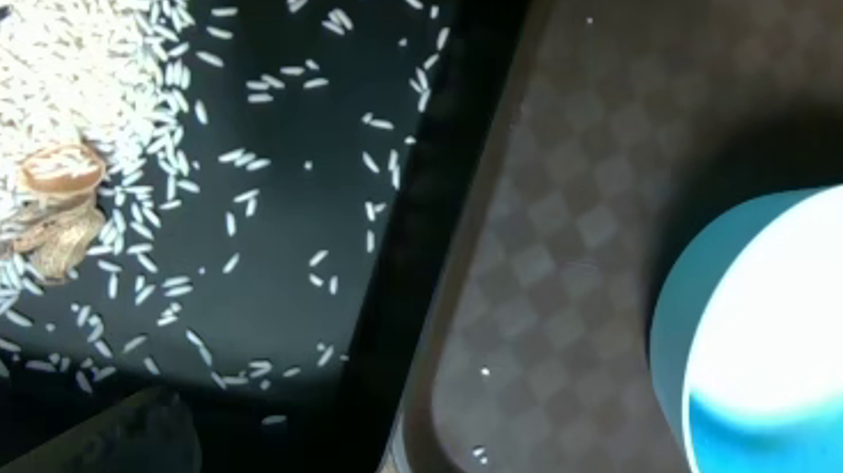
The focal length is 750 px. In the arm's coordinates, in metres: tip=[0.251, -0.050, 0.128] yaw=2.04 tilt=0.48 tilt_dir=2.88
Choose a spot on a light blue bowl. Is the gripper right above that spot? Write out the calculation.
Light blue bowl: pixel (828, 304)
Spot straight below the gripper: (375, 227)
Error right in the image: about 0.161 m
Error up in the image: about -0.036 m
Image right, in the arm's axes = (cos(yaw), sin(yaw)) = (cos(2.04), sin(2.04)) = (-0.452, 0.892)
Image up, in the arm's axes = (-sin(yaw), cos(yaw)) = (-0.892, -0.452)
Move = error right * image right + error up * image up = 0.161 * (-0.452, 0.892) + (-0.036) * (-0.892, -0.452) = (-0.041, 0.160) m
New position = tip + move = (0.251, -0.050) + (-0.041, 0.160) = (0.210, 0.110) m
Length of the move = sqrt((-0.041)^2 + 0.160^2) = 0.165 m
Lined up (within 0.02 m)? 0.165 >= 0.02, so no
